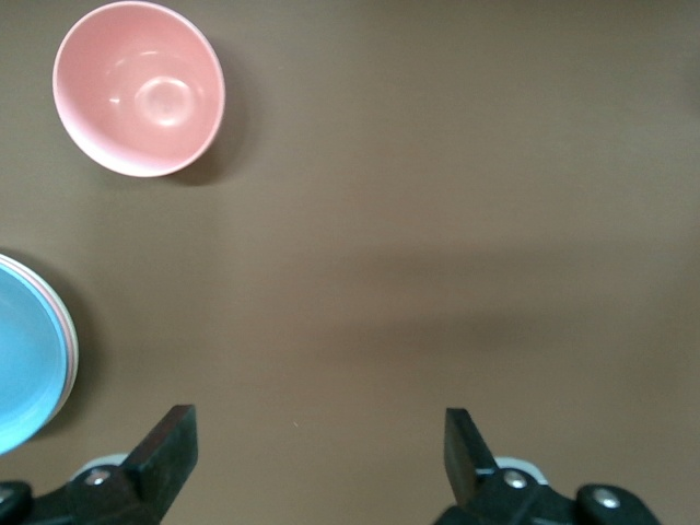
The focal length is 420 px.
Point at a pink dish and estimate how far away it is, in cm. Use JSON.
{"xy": [139, 93], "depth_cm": 37.9}
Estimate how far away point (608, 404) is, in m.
0.46
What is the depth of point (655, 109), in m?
0.42
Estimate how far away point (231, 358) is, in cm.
43.6
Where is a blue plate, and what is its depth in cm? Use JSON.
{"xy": [35, 350], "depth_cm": 41.3}
